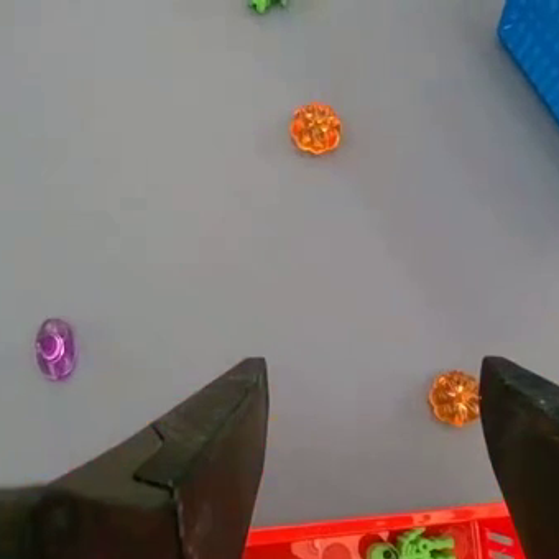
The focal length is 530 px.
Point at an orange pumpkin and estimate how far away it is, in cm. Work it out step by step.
Position in the image: (454, 400)
Opposite edges: (452, 370), (452, 426)
Apparent size = 426 - 370 = 56 px
Actual size ~ 2.4 cm
Distance from the camera = focal length * actual size / apparent size = 530 * 2.4 / 56 = 22.7 cm
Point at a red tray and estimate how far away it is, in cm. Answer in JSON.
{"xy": [300, 556], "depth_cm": 20.8}
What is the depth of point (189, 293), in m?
0.229
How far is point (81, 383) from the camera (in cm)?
21.2
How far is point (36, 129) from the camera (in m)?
0.233
